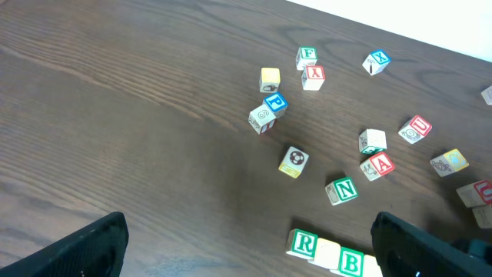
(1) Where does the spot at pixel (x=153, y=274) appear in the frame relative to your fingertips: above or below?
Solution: below
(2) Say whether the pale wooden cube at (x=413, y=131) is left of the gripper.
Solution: no
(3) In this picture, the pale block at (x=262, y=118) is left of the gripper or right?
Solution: right
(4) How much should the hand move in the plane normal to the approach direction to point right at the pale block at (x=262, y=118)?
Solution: 2 cm right; 7 cm down
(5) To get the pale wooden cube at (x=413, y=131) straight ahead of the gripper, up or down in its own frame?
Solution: down
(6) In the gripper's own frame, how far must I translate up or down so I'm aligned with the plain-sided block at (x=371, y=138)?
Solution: 10 cm down
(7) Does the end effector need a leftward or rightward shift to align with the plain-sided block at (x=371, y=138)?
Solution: right
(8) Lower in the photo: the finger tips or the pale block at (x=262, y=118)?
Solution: the finger tips
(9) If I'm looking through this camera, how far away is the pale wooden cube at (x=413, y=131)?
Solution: around 40 cm
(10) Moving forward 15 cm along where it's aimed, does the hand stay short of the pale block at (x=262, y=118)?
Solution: yes
